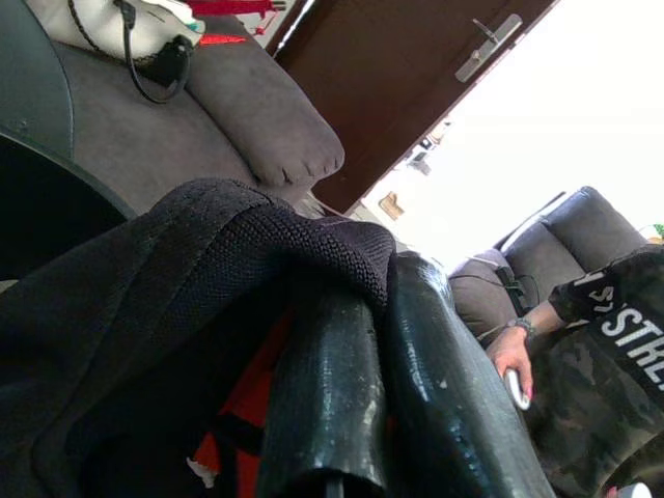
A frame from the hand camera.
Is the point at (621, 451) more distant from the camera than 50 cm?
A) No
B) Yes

B

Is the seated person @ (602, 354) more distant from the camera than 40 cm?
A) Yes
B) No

A

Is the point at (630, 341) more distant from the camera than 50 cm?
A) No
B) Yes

B

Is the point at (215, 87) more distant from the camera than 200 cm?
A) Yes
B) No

B

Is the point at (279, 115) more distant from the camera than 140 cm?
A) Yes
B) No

B

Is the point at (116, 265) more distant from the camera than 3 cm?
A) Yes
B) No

A

